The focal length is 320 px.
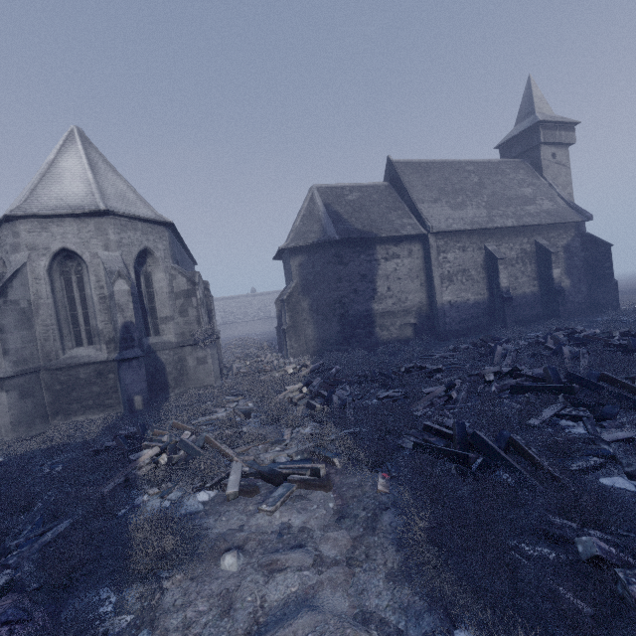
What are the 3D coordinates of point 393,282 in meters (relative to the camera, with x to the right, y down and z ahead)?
(4.75, -2.23, 20.14)

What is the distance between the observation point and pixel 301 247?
20.2m

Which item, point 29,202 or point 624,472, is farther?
point 29,202

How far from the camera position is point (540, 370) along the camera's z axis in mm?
8734

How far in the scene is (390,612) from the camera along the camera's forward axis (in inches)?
122

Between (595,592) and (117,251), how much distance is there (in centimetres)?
1412

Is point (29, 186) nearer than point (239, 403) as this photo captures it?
No

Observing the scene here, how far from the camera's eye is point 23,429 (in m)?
10.1

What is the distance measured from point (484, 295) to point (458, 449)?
60.1ft

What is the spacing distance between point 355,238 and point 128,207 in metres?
12.0

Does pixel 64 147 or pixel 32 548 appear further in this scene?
pixel 64 147

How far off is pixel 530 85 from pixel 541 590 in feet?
119

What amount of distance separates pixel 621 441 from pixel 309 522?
17.8 ft

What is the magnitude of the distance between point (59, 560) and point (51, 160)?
14.3m

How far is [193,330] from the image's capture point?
13805 mm

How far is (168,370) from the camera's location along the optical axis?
1309cm

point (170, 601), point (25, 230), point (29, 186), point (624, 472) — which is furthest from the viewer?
point (29, 186)

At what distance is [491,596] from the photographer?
9.59ft

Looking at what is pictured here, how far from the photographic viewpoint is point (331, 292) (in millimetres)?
19531

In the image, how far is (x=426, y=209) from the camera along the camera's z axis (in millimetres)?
21281

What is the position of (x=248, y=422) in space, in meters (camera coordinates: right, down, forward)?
(-2.02, 3.07, 9.30)

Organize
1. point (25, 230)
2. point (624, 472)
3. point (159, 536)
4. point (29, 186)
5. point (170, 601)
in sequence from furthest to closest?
point (29, 186), point (25, 230), point (624, 472), point (159, 536), point (170, 601)

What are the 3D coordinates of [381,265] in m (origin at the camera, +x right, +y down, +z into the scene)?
(3.96, -3.27, 19.94)
